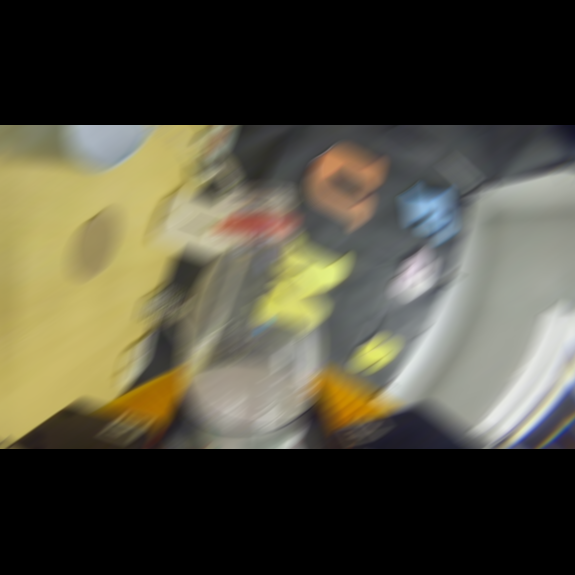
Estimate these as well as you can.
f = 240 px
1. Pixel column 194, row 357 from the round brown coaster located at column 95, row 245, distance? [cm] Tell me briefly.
Roughly 26 cm in a straight line.
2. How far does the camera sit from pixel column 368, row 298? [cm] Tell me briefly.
Approximately 108 cm.
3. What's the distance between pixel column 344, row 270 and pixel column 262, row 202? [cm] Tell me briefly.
Close to 94 cm.
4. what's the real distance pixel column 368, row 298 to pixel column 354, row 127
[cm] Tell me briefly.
Straight line: 88 cm.
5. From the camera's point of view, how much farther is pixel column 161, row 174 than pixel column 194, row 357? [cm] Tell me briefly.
Around 23 cm, I think.
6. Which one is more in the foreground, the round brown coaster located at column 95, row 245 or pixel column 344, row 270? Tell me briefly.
The round brown coaster located at column 95, row 245, by the look of it.
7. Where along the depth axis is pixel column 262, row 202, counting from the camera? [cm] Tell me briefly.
It's roughly 8 cm from the lens.
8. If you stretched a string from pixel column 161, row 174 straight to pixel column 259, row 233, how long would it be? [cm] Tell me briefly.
approx 36 cm
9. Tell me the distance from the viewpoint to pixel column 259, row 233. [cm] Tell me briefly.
Somewhere near 9 cm.
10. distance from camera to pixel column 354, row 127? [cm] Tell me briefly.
Somewhere near 79 cm.
